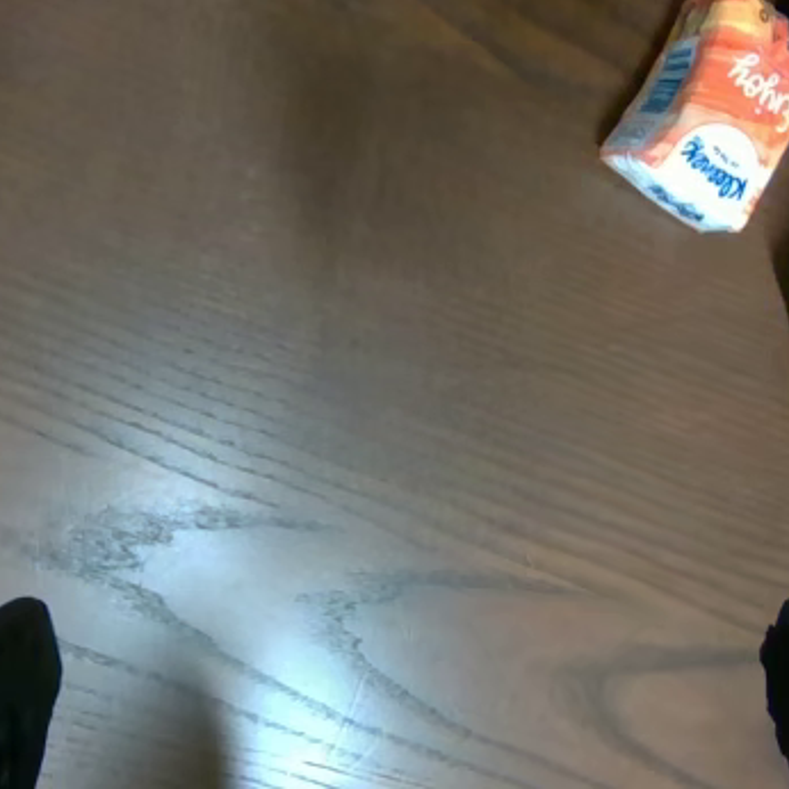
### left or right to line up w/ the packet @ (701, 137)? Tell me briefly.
Right!

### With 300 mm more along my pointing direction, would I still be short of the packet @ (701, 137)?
No.

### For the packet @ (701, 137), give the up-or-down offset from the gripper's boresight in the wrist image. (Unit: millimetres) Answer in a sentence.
Offset is 37 mm up.

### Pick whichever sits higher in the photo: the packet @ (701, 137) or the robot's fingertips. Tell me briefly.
In the photo, the packet @ (701, 137) appears higher than the robot's fingertips.

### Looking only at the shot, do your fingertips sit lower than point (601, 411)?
Yes.

